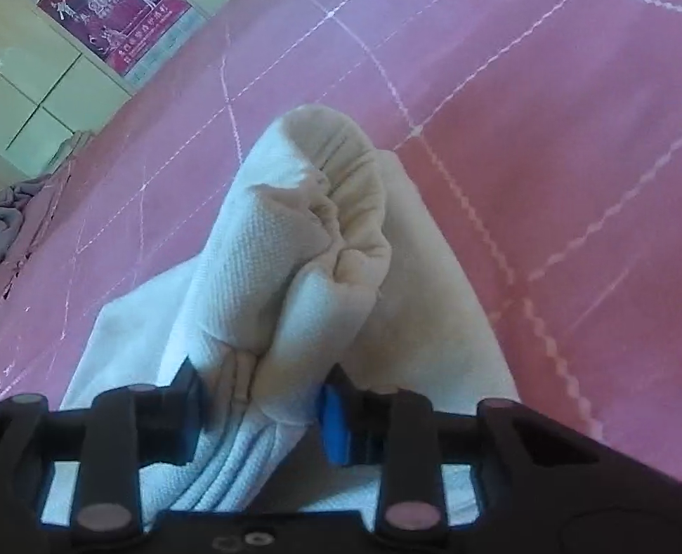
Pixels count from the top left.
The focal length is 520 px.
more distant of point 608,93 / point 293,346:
point 608,93
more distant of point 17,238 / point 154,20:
point 154,20
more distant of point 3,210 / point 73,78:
point 73,78
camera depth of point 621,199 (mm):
172
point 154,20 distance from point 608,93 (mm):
1877
